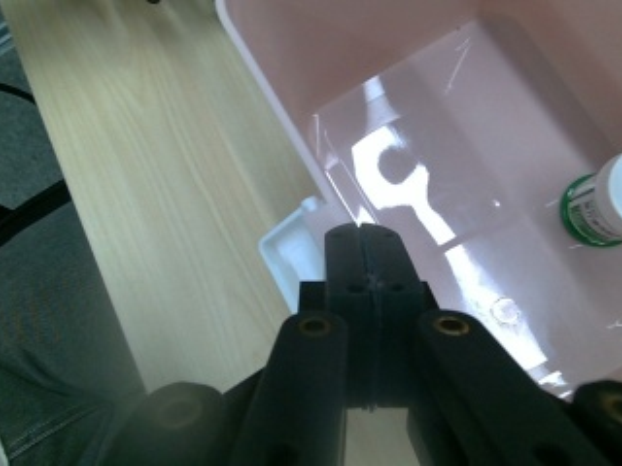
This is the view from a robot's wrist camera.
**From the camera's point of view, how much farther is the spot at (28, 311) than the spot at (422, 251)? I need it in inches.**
4.5 inches.

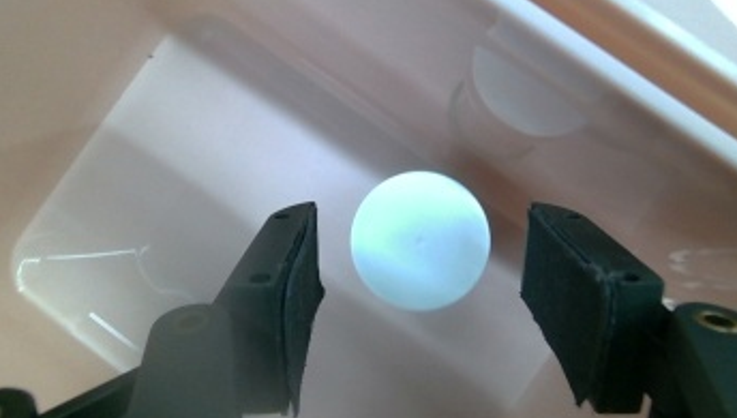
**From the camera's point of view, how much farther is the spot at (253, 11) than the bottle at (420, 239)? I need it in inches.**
2.3 inches.

